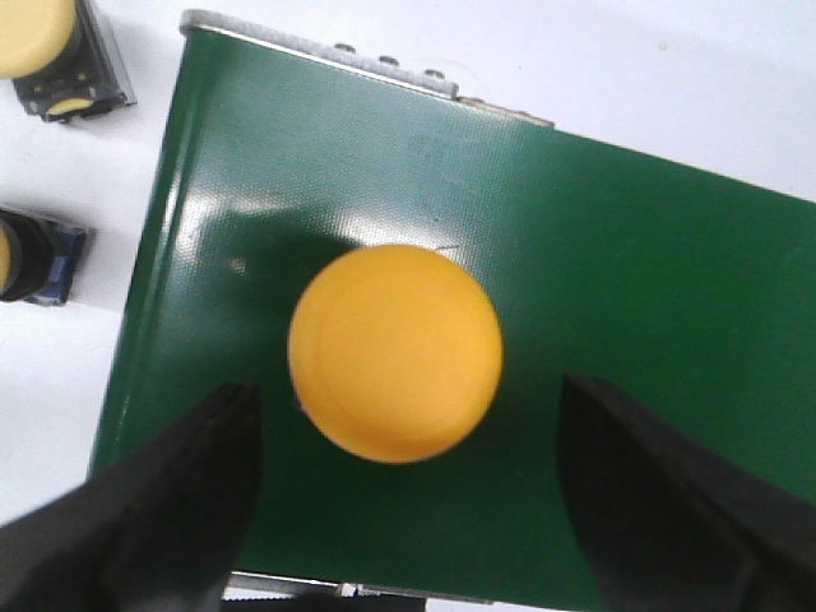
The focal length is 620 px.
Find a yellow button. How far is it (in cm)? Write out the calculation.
Position in the image: (395, 334)
Edges: (395, 245), (395, 462)
Size in the image = 462 - 245 = 217 px
True size ~ 4.5 cm
Distance from the camera = focal length * true size / size in the image = 620 * 4.5 / 217 = 12.9 cm
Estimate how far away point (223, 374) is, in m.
0.180
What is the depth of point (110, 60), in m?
0.211
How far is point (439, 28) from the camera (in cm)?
25.4
